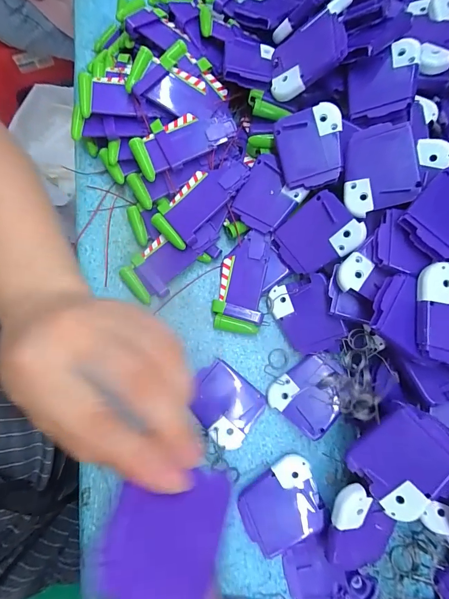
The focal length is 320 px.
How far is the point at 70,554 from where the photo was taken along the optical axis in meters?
0.36

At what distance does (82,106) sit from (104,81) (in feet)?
0.10

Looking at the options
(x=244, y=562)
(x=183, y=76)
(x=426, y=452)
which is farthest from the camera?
(x=183, y=76)

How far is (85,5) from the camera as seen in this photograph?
368 millimetres

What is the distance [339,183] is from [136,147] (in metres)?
0.17

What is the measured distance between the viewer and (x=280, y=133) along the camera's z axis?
0.864 ft

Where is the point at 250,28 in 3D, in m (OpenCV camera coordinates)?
(0.025, -0.266, 0.319)

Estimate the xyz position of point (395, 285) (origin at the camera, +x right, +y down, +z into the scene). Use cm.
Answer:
(11.5, -0.9, 21.8)

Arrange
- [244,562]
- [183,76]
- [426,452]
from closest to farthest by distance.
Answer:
1. [426,452]
2. [244,562]
3. [183,76]

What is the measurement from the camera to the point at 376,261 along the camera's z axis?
23.5 cm

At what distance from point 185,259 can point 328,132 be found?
0.506 feet

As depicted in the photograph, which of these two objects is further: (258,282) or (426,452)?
(258,282)

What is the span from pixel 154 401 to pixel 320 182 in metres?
0.21

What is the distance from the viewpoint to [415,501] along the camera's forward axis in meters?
0.20

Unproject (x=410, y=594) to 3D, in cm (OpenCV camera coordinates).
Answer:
(13.5, 21.4, 23.6)

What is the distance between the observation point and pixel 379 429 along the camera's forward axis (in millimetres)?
216

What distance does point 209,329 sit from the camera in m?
0.29

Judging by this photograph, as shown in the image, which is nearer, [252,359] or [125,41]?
[252,359]

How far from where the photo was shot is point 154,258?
289 mm

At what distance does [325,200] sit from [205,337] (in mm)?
149

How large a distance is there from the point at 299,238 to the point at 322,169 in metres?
0.06

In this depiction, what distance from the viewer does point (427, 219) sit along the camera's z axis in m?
0.22

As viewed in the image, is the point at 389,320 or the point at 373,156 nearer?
the point at 389,320
